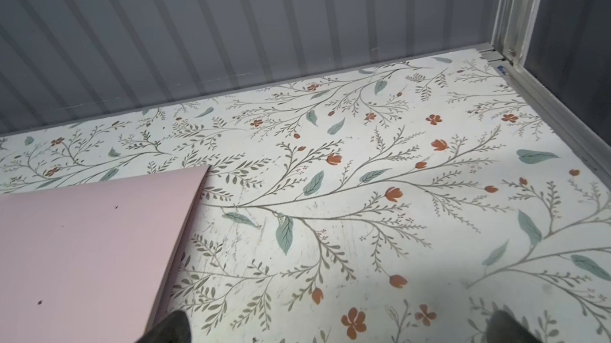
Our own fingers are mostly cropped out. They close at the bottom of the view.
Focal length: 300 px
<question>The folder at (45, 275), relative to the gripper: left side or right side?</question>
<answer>left</answer>
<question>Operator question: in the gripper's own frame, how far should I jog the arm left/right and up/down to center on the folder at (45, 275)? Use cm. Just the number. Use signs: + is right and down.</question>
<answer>-25.3, 11.6</answer>
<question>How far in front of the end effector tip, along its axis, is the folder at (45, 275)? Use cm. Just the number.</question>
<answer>13.0</answer>
